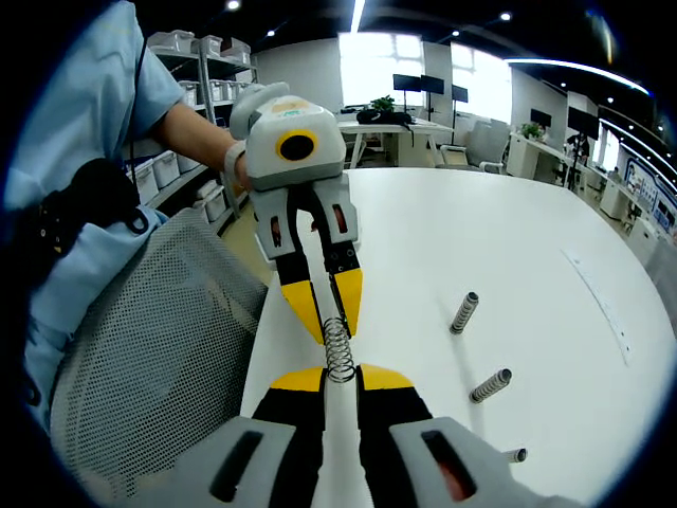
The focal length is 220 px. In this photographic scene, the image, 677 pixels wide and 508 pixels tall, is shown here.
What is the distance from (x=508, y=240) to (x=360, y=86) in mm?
4512

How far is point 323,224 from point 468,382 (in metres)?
0.211

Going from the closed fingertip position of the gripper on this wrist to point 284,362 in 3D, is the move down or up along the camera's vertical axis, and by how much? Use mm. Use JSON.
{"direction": "down", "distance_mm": 48}

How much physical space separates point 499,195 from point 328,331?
0.621m

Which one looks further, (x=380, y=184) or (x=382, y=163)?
(x=382, y=163)

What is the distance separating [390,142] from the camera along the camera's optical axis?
273.0 cm

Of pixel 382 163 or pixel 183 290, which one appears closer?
pixel 183 290

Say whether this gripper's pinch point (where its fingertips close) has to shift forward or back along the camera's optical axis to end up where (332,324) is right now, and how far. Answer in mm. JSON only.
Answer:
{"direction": "forward", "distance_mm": 29}

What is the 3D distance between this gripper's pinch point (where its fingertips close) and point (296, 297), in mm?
57

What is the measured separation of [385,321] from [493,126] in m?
2.535

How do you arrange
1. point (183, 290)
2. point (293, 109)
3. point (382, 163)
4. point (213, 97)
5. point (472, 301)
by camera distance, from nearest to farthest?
point (293, 109) < point (472, 301) < point (183, 290) < point (213, 97) < point (382, 163)

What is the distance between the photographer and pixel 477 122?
5.746 ft

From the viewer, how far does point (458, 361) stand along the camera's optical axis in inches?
7.77

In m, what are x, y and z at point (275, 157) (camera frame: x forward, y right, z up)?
(0.137, -0.046, 0.071)

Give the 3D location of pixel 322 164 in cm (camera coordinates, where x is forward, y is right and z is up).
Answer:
(15.6, -1.5, 7.2)

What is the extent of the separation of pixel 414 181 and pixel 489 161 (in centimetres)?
178.4

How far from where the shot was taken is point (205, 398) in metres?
0.175

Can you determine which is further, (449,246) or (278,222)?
(449,246)

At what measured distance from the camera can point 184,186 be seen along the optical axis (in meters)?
1.543

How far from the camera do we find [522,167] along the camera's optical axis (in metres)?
2.424

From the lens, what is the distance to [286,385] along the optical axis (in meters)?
0.079

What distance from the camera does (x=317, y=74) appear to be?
320.2 centimetres

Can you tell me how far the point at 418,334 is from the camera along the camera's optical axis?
0.754ft

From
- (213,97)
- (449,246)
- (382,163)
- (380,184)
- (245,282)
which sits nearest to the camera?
(245,282)

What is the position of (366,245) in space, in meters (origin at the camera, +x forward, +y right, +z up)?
(0.361, 0.039, 0.025)

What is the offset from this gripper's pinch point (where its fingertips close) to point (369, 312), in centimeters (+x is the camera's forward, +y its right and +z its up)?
(13.4, 2.8, -0.1)

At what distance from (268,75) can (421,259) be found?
4.985 metres
